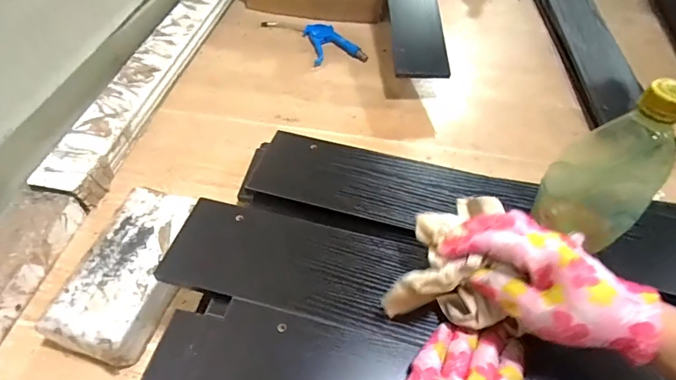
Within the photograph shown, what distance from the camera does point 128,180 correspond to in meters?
0.655

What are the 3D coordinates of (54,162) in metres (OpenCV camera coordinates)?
(-0.406, -0.039, 0.603)

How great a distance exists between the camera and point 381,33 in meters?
0.926

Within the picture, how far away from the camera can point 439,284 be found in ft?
1.064

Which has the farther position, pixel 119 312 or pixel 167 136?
pixel 167 136

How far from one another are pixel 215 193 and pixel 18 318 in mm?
283

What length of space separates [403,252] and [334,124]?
38.4cm

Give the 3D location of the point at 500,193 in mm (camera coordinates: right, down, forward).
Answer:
(180, 4, 468)

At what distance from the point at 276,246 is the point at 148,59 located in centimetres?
51.3

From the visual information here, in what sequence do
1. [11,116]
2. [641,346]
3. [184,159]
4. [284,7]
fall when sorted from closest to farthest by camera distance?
[641,346] → [11,116] → [184,159] → [284,7]

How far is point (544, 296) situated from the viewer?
0.974ft

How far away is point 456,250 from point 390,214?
0.126 metres

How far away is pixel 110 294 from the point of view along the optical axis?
472mm

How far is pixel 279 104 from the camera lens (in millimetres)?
764

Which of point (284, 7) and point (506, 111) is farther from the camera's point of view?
point (284, 7)

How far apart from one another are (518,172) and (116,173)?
631 mm

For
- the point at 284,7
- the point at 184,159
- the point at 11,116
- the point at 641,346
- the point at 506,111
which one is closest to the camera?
the point at 641,346

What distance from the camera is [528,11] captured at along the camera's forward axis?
39.13 inches

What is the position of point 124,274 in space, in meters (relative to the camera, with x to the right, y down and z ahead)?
(-0.247, 0.098, 0.489)

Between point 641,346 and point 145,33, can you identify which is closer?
point 641,346

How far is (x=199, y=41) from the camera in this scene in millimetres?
829

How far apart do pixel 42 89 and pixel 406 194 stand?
488mm

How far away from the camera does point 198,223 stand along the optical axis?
43.9 centimetres
